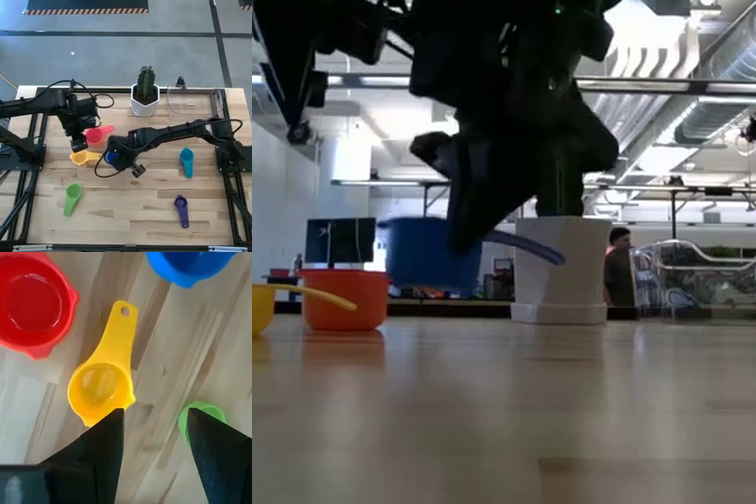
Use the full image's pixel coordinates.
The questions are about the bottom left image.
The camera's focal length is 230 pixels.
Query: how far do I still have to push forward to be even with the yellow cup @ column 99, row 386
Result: About 17.0 centimeters, forward only.
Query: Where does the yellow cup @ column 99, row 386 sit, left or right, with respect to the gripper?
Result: Hmm, left.
